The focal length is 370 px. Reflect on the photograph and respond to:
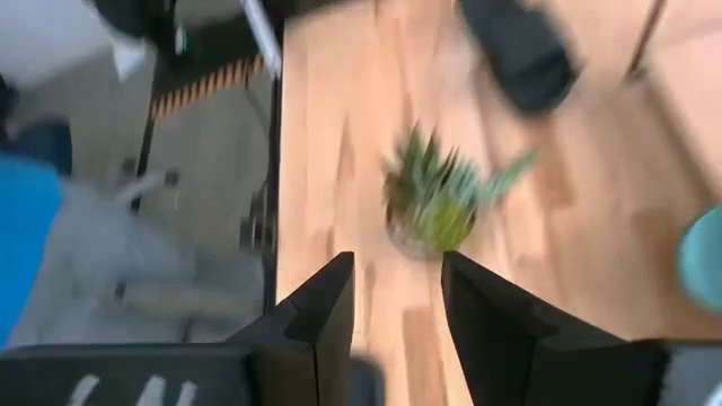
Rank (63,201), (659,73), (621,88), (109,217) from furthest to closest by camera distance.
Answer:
1. (109,217)
2. (63,201)
3. (621,88)
4. (659,73)

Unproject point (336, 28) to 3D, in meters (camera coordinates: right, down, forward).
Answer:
(-0.055, -0.314, 0.656)

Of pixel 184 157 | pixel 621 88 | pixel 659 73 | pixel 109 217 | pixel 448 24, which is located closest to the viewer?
pixel 659 73

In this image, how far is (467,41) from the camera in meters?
0.543

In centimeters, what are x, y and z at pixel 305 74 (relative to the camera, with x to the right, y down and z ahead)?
(-11.0, -22.8, 64.8)

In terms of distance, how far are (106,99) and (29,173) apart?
235.4 cm

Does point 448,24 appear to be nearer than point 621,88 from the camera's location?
No

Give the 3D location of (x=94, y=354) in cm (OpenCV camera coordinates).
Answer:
(-2.6, 1.4, 3.5)

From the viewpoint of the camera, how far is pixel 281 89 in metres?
0.659

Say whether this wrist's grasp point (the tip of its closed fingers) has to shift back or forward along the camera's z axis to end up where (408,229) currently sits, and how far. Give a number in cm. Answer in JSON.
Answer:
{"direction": "forward", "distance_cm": 29.9}

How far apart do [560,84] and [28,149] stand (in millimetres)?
1942

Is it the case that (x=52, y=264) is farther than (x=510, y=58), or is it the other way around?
(x=52, y=264)

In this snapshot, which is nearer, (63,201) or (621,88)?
(621,88)

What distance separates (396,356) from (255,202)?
0.303 metres

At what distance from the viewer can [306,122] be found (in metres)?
0.611

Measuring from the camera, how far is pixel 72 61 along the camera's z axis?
2.830 meters

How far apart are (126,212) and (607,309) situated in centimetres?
90.0

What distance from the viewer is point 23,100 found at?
2970 mm

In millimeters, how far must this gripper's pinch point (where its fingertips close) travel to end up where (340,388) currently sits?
39

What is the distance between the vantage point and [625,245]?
15.17 inches

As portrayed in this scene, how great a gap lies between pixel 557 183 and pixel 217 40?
2.351 ft

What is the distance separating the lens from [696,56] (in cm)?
37.1

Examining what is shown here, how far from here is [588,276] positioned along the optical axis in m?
0.389

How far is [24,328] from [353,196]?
1.872 ft

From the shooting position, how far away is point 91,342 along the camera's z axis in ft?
2.277

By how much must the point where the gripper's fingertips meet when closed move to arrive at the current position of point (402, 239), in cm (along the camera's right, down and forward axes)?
(2.9, 2.3, 30.9)

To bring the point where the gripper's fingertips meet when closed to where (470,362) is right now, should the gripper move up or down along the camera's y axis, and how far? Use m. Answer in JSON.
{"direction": "down", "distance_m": 0.018}
